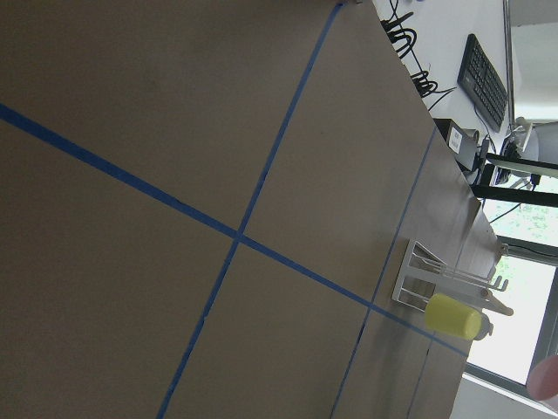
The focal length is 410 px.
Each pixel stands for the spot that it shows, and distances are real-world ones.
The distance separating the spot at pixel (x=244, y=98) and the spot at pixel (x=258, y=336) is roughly 31.2 centimeters.
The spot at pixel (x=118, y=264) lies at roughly 38.3 centimeters from the camera.
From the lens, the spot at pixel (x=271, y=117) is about 49.7 centimeters away.
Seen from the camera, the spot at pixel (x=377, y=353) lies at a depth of 83.5 centimeters.
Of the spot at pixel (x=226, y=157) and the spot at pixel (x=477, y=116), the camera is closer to the spot at pixel (x=226, y=157).
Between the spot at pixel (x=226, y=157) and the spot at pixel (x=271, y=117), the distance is 8.5 centimeters.
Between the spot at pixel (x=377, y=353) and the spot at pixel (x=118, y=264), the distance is 62.3 centimeters.
